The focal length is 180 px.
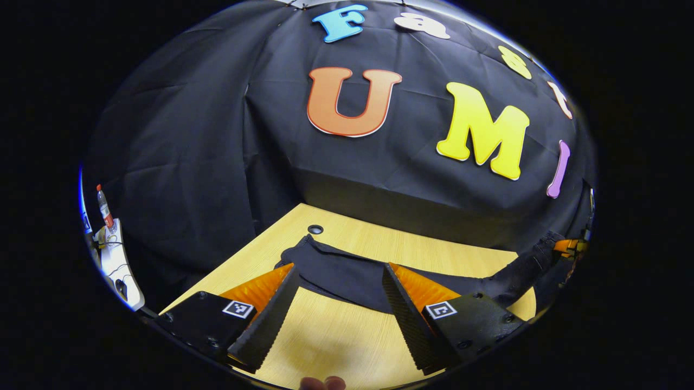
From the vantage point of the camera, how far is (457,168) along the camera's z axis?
46.1 cm

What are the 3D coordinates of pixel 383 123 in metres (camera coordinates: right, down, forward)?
(0.118, -0.263, 0.486)

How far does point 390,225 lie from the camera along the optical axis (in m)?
0.652

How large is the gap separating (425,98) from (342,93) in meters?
0.271

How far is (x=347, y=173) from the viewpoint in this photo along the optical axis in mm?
581

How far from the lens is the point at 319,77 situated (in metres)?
0.480

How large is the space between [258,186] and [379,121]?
580 mm

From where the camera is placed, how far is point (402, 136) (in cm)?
48.4

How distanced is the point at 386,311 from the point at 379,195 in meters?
0.411

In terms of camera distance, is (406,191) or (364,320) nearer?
(364,320)

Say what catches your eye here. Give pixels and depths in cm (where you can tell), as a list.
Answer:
- table [347, 338]
- bottle [104, 206]
- jeans [352, 276]: 39.9 cm

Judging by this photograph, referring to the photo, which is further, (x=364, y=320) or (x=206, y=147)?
(x=206, y=147)

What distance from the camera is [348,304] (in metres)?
0.327

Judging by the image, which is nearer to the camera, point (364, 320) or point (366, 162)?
point (364, 320)

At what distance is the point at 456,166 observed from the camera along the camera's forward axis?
0.460 meters

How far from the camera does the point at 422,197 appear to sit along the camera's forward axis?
0.538m

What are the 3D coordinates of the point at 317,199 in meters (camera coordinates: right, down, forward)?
(-0.115, 0.004, 0.702)

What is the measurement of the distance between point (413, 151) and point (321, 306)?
21.27 inches
